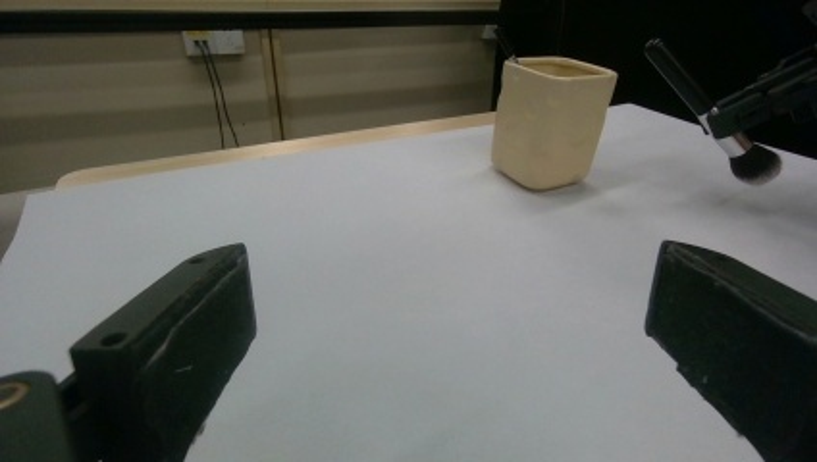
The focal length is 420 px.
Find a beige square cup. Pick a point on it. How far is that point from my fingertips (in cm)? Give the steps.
Where the fingertips would meet: pixel (447, 255), depth ≈ 11.2 cm
Beige square cup: pixel (557, 89), depth ≈ 34.6 cm
Forward = object depth - fingertip depth = 34.6 - 11.2 = 23.4 cm
Right of the fingertips ≈ 11.5 cm
Down from the fingertips ≈ -12.4 cm
Distance = √(forward² + right² + down²) = √(23.4² + 11.5² + (-12.4)²) = 28.9 cm
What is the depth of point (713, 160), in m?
0.496
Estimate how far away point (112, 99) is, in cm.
122.8
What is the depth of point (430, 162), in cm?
45.2
